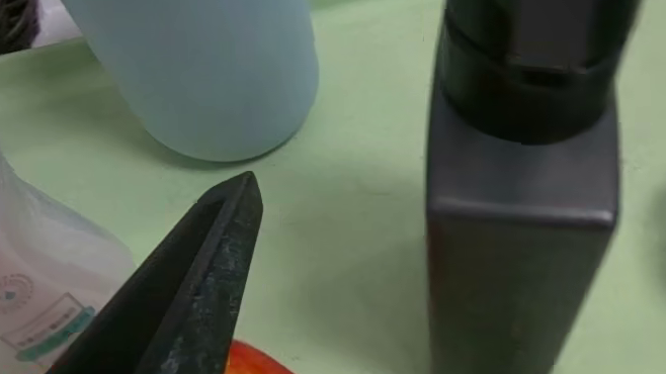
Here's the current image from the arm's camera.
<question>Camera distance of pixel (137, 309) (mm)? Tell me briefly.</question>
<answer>The camera is separated from pixel (137, 309) by 93 mm.</answer>
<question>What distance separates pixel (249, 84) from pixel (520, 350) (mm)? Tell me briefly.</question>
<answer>The real-world distance between pixel (249, 84) and pixel (520, 350) is approximately 117 mm.</answer>
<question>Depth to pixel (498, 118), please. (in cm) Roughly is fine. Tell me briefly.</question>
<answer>Pixel (498, 118) has a depth from the camera of 11 cm.</answer>
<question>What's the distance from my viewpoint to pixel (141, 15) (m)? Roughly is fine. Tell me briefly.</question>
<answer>Pixel (141, 15) sits 0.18 m from the camera.</answer>
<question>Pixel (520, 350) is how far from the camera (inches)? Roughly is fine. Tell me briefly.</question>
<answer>The depth of pixel (520, 350) is 6 in.</answer>
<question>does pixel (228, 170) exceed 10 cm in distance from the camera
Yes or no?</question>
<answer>Yes.</answer>
